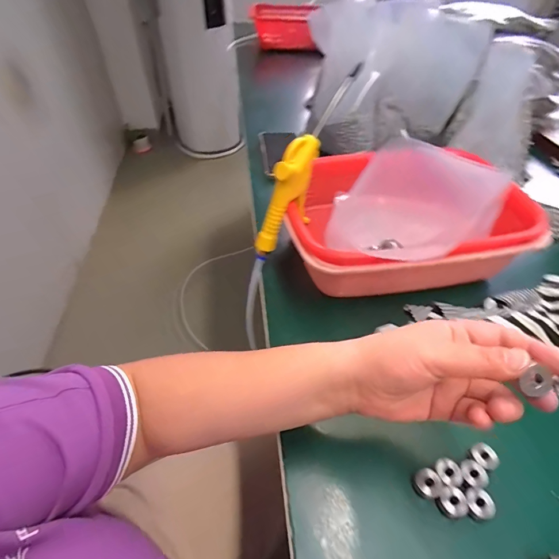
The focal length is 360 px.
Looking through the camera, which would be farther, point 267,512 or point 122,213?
point 122,213

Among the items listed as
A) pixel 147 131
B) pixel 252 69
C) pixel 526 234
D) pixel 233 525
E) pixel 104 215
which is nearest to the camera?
pixel 526 234

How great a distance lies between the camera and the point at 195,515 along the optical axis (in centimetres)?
47.5

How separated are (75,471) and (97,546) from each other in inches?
2.22

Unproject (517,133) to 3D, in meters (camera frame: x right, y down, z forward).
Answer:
(0.352, -0.216, 0.530)

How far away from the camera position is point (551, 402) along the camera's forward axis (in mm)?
206

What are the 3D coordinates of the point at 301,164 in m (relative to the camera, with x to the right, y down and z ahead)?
(0.024, -0.127, 0.396)

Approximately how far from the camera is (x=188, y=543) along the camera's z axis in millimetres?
463

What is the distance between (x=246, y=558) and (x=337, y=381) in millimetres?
373

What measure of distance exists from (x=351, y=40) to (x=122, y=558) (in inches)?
27.53

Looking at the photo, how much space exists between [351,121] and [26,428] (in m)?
0.603

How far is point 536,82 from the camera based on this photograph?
625 mm

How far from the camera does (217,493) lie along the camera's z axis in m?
0.488

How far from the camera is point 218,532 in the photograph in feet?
1.550

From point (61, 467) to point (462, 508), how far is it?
0.285 m

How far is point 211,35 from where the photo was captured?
1.842 meters

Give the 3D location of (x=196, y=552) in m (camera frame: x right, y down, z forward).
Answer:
(-0.106, 0.350, 0.459)

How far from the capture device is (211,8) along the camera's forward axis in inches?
64.51

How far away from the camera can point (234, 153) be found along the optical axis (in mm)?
2232

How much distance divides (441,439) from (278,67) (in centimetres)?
130.5

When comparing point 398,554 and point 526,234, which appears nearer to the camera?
point 398,554

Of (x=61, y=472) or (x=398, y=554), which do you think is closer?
(x=61, y=472)

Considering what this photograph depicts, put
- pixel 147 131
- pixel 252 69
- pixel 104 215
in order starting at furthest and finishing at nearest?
1. pixel 147 131
2. pixel 104 215
3. pixel 252 69
